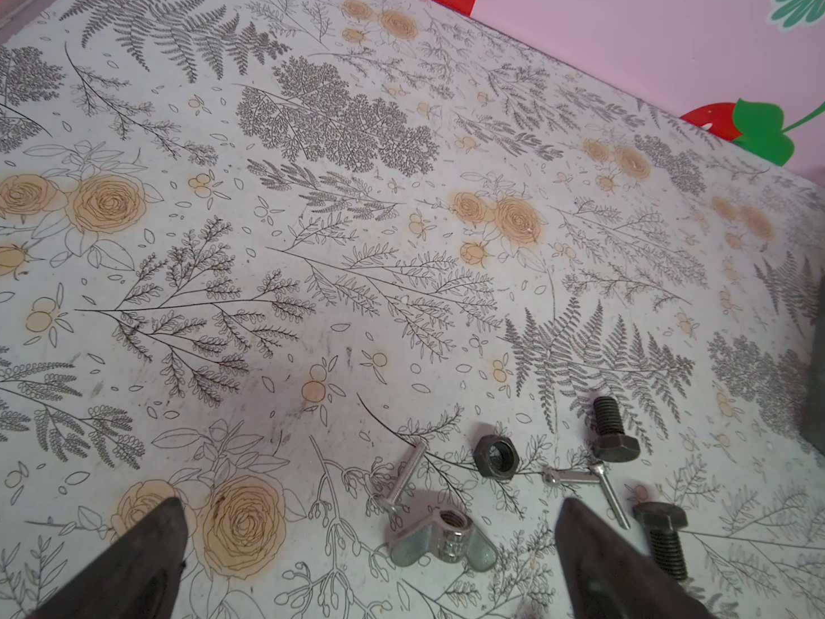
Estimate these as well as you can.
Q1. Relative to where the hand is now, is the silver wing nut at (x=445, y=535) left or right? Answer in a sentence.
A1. In the photo, the silver wing nut at (x=445, y=535) is found to the right of the gripper.

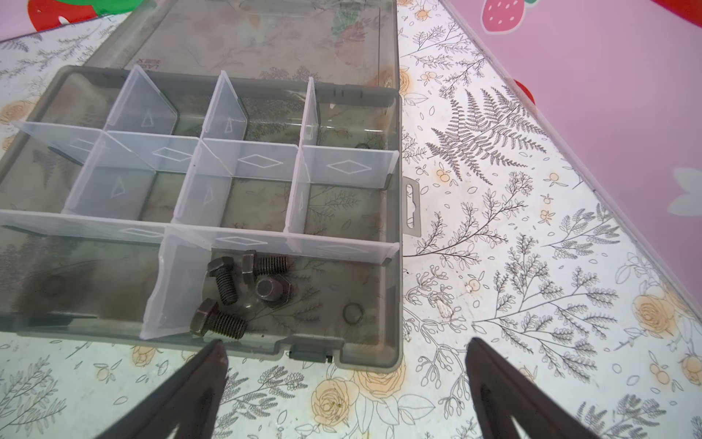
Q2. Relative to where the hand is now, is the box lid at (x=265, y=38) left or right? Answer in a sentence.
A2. In the photo, the box lid at (x=265, y=38) is found to the left of the gripper.

